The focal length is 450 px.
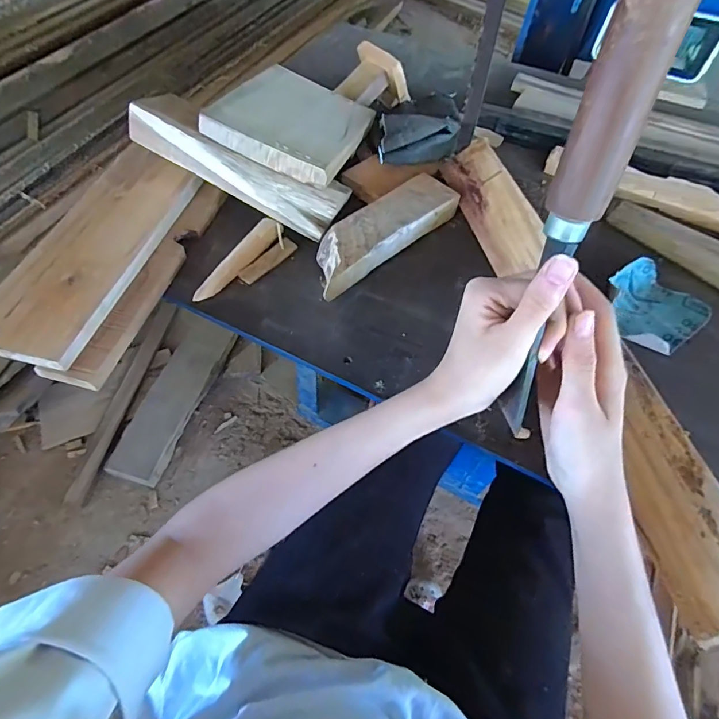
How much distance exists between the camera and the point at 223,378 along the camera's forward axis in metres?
1.211

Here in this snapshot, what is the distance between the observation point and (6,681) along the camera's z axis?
21.4 cm

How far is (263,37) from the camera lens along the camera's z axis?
1.669 meters

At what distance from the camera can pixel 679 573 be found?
0.312m

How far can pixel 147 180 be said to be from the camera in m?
0.486

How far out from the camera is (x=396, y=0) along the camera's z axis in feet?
7.391

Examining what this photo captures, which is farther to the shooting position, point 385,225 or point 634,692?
point 385,225

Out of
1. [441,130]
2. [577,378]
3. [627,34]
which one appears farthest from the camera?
[441,130]

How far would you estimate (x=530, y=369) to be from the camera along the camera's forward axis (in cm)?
29.0

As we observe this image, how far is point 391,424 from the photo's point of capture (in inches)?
12.72

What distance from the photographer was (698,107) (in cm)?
66.5

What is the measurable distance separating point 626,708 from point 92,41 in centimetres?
173.5

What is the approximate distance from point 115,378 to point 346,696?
1.055 metres

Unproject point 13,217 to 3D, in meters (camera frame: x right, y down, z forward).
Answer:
(-0.887, -0.363, 1.076)

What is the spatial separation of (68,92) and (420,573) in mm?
1580

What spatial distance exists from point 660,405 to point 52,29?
1.624 m

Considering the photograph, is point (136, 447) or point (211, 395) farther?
point (211, 395)

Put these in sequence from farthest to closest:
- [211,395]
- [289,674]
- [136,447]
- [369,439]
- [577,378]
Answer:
[211,395]
[136,447]
[289,674]
[369,439]
[577,378]

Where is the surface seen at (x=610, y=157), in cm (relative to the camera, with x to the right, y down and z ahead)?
(11.8, -9.7, 21.7)

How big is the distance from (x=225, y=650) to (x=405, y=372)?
313 mm

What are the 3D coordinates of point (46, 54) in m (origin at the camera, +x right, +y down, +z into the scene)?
(-0.863, -0.841, 1.141)

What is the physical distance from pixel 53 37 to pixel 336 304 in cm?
136.1
